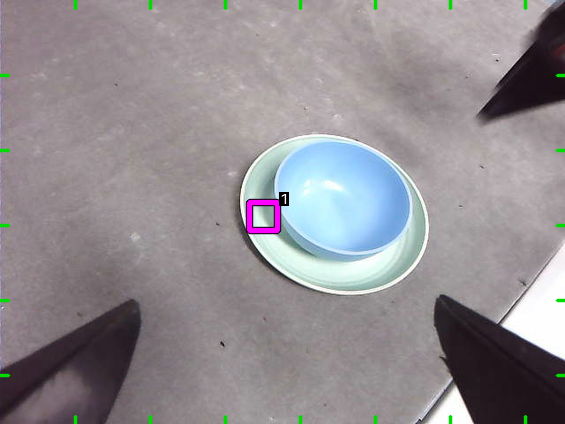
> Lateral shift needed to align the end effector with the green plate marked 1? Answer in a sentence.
The lateral shift required before the jaws line up with the green plate marked 1 is 28 millimeters to the left.
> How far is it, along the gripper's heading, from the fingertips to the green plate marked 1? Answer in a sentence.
The gripper's remaining advance to be level with the green plate marked 1 is 285 millimeters.
